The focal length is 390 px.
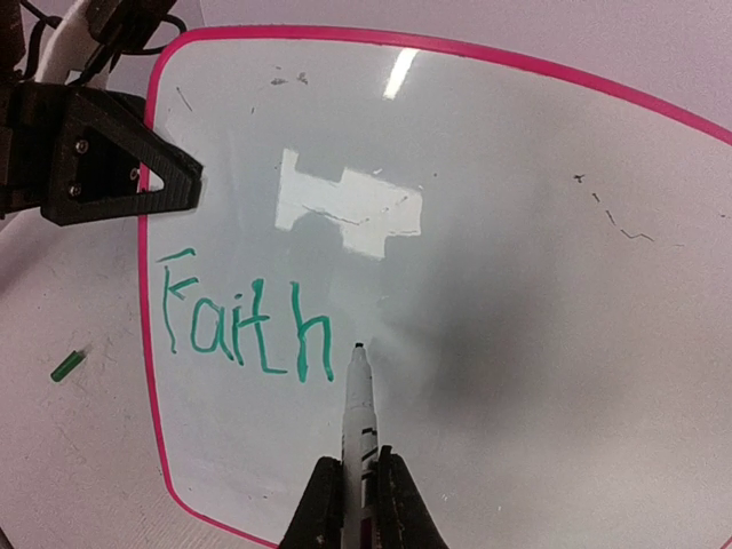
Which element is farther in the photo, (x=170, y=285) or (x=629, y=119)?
(x=170, y=285)

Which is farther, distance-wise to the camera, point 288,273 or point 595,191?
point 288,273

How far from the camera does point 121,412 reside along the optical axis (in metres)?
0.304

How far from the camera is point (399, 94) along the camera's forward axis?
132 millimetres

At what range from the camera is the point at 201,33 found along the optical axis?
5.47 inches

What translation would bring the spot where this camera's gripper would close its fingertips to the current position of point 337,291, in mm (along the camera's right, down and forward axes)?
(-10, -45, 65)

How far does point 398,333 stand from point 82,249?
457mm

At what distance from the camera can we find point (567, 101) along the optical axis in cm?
11.9

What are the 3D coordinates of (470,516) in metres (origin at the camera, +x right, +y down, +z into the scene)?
(0.061, 0.129, 0.179)

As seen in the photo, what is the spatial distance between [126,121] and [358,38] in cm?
10.6

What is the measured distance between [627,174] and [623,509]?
180 millimetres

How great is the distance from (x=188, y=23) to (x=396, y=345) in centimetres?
79.7

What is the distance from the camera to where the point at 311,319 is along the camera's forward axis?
16.5 cm

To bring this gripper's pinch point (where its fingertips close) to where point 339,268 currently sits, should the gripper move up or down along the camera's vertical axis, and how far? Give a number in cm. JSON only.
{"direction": "up", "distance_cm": 5.4}

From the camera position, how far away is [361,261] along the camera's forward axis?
0.153m

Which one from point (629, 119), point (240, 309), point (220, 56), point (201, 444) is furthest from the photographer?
point (201, 444)

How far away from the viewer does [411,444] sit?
172 millimetres

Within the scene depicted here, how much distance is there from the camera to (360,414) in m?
0.106

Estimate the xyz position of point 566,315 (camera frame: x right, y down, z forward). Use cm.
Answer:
(8.3, 1.5, 14.1)

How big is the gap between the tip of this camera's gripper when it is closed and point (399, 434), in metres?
0.083

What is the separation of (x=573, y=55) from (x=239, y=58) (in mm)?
414

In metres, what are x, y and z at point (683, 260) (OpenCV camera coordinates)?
(0.133, -0.006, 0.123)

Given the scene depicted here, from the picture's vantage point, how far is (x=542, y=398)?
15.2 cm

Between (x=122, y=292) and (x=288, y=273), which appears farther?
(x=122, y=292)

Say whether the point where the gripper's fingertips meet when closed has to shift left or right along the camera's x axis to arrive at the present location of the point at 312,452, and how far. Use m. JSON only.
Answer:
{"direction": "left", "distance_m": 0.025}

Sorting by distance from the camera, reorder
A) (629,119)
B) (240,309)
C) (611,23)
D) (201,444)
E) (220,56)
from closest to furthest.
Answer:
(629,119)
(220,56)
(240,309)
(201,444)
(611,23)

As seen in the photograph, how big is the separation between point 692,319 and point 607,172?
7.8cm
